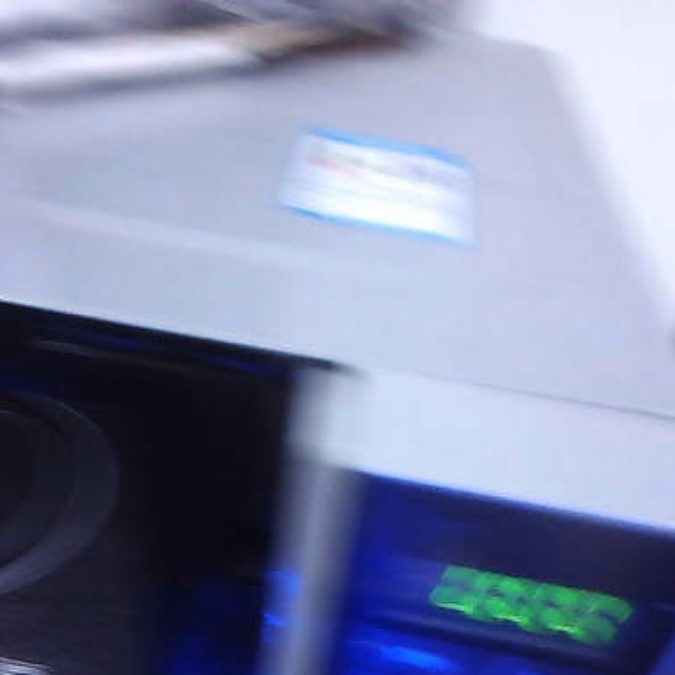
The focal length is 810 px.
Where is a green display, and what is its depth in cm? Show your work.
Location: (543, 608)
Endpoints: (434, 587), (624, 624)
Apparent size = √((624 − 434)² + (624 − 587)²) = 194 px
Actual size ≈ 3.6 cm
Depth = focal length × actual size / apparent size = 810 × 3.6 / 194 = 15.0 cm
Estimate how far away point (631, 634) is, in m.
0.155
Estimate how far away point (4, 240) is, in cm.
18.4
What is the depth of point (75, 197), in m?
0.204
